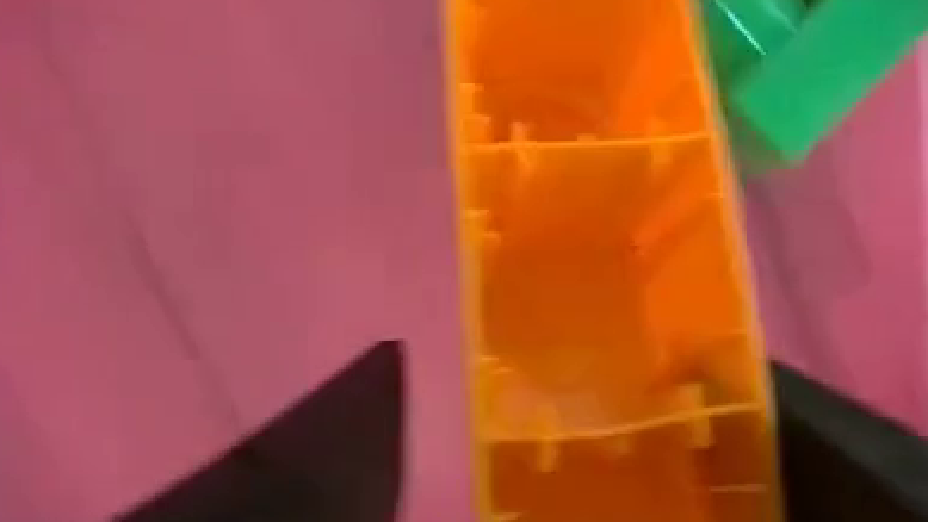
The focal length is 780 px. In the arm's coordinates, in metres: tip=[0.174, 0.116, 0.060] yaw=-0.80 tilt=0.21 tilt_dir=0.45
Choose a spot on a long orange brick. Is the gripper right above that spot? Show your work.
Long orange brick: at (595, 256)
Where the gripper would land: (568, 379)
Offset right in the image ≈ 0.004 m
Offset up in the image ≈ 0.017 m
Image right, in the arm's axes = (cos(yaw), sin(yaw)) = (cos(-0.80), sin(-0.80)) = (0.697, -0.717)
Image up, in the arm's axes = (-sin(yaw), cos(yaw)) = (0.717, 0.697)
Move = offset right × image right + offset up × image up = 0.004 × (0.697, -0.717) + 0.017 × (0.717, 0.697) = (0.015, 0.009) m
Target = tip + move = (0.174, 0.116) + (0.015, 0.009) = (0.189, 0.125) m
Distance to move = √(0.015² + 0.009²) = 0.017 m
Lined up (within 0.02 m)? 0.017 < 0.02, so yes
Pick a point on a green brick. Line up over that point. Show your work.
Green brick: at (857, 3)
Where the gripper would land: (568, 379)
Offset right in the image ≈ 0.064 m
Offset up in the image ≈ 0.059 m
Image right, in the arm's axes = (cos(yaw), sin(yaw)) = (cos(-0.80), sin(-0.80)) = (0.697, -0.717)
Image up, in the arm's axes = (-sin(yaw), cos(yaw)) = (0.717, 0.697)
Move = offset right × image right + offset up × image up = 0.064 × (0.697, -0.717) + 0.059 × (0.717, 0.697) = (0.087, -0.005) m
Target = tip + move = (0.174, 0.116) + (0.087, -0.005) = (0.261, 0.111) m
Distance to move = √(0.087² + (-0.005)²) = 0.087 m
Lined up before moving (within 0.02 m)? 0.087 ≥ 0.02, so no
